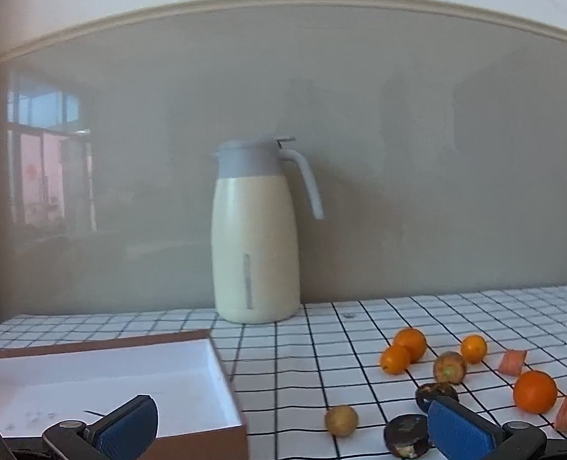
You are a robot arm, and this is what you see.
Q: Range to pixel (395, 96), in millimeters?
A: 706 millimeters
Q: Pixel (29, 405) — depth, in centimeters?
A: 34.1 centimeters
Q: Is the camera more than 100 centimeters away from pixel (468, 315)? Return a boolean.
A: false
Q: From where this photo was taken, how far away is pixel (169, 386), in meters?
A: 0.398 meters
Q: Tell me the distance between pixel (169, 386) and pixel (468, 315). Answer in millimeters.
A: 453 millimeters
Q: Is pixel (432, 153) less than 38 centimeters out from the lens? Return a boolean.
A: false
